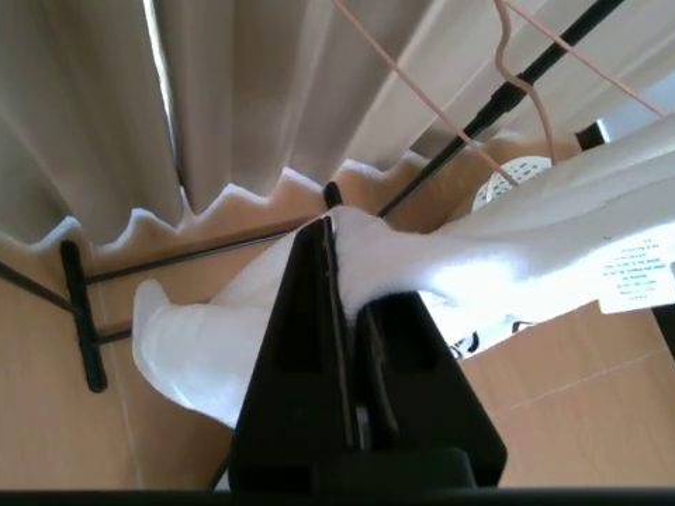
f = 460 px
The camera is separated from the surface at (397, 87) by 103.9 cm.
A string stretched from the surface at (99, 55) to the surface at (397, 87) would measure 63.8 cm.
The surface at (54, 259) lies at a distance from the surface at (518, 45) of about 119.6 cm.
